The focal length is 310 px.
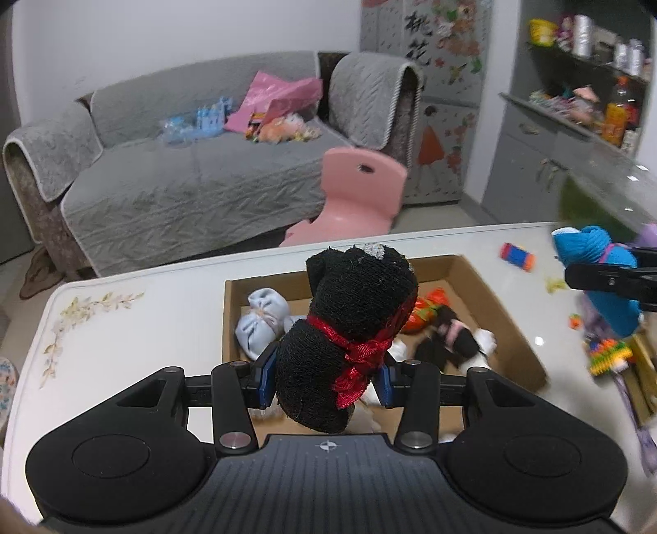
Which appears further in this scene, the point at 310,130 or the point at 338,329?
the point at 310,130

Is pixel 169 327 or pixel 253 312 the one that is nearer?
pixel 253 312

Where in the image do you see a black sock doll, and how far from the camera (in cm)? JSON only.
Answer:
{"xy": [349, 328], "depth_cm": 11.3}

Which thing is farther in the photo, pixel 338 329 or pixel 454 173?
pixel 454 173

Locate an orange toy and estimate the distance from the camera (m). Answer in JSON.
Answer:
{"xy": [427, 311], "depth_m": 0.348}

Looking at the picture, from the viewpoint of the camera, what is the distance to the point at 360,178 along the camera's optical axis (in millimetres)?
868

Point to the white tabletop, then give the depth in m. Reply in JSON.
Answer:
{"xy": [164, 321], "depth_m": 0.365}

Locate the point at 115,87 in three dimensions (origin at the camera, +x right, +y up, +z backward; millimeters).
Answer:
(-1024, 928, -993)

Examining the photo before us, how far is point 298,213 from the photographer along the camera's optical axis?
3.660ft

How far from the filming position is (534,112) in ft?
2.989

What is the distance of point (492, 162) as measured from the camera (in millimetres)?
1248

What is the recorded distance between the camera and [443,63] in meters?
1.022

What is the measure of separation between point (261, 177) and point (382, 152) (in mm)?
450

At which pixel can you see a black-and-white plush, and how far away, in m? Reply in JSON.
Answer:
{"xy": [456, 345], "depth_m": 0.309}

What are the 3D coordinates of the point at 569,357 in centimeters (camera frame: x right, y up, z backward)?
(34.5, -11.2, -32.8)

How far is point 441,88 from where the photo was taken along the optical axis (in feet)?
3.624

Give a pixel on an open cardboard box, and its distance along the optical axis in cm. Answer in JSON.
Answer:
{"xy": [509, 328], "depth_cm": 31.5}

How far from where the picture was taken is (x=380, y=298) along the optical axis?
11.1 cm

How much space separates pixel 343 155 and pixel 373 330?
0.834 meters

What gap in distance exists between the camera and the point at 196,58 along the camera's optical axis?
1120mm

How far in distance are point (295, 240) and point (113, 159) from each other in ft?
3.112

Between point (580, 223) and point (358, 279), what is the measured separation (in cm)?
58.9
